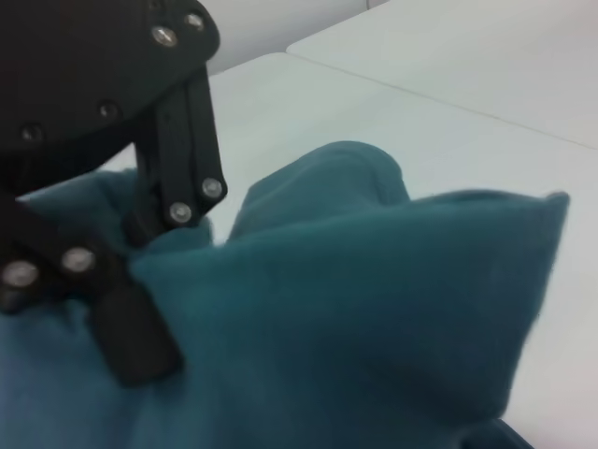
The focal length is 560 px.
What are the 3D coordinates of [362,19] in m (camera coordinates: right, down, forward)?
(0.092, -0.331, 0.907)

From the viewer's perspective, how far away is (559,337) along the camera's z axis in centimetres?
32.4

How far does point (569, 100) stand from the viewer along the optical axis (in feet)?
1.80

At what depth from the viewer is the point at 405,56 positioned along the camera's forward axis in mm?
736

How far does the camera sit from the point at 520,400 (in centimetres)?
29.6

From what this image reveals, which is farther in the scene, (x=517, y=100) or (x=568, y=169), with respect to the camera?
(x=517, y=100)

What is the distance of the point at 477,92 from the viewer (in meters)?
0.61

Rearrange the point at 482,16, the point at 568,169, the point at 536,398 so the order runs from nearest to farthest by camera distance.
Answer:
the point at 536,398
the point at 568,169
the point at 482,16

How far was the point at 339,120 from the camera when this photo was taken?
2.038ft

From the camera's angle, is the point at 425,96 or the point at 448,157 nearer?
the point at 448,157

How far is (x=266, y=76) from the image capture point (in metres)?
0.79

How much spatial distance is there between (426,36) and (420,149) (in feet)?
1.03

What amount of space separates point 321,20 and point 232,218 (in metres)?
0.54

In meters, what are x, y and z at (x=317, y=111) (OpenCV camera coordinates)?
(0.015, -0.133, 0.652)

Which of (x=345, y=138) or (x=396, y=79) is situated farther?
(x=396, y=79)

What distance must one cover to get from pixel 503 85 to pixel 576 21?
192mm

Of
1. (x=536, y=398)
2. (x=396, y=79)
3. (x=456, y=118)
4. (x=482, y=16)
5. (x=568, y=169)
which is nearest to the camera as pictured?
(x=536, y=398)

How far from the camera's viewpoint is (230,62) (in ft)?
2.90

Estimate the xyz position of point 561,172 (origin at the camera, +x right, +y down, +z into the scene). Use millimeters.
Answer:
(204, -43, 454)

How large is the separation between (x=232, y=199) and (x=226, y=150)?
0.11 metres

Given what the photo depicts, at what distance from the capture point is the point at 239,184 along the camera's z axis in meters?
0.55

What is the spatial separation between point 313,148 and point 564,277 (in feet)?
0.96

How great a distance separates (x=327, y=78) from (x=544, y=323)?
48.2 cm
